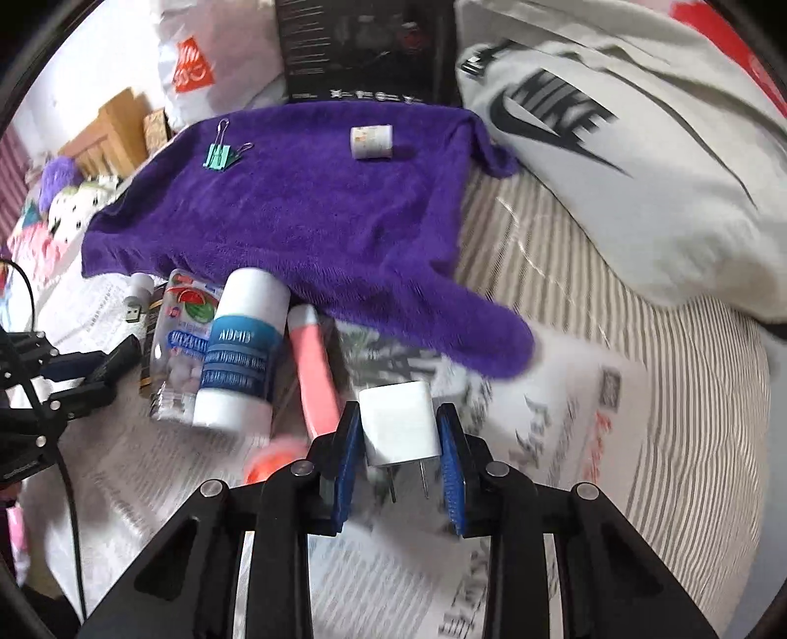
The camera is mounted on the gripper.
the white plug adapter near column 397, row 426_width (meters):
0.025
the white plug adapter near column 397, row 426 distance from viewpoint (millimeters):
97
